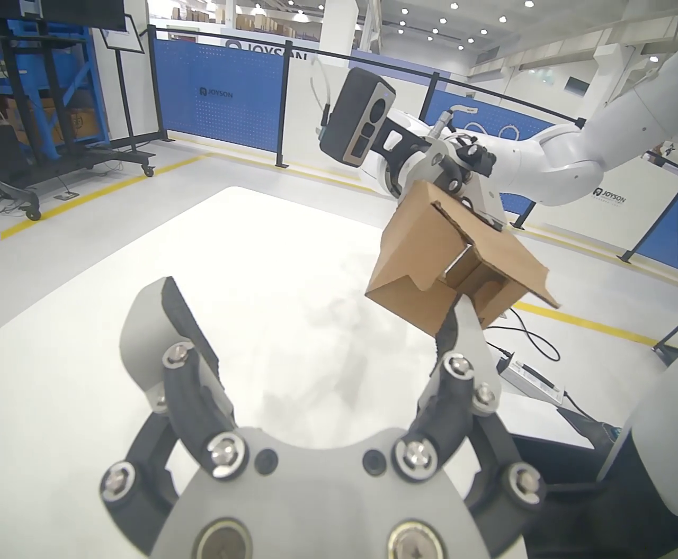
The surface at (164, 167) has a depth from the camera of 238.0 cm.
By my estimate, the carton at (422, 254) is 15.2 cm from the camera.
For the surface at (329, 289) versus the surface at (85, 123), the deeper object is the surface at (85, 123).
The distance from the camera to the surface at (175, 236) comes out to 47.0 cm.
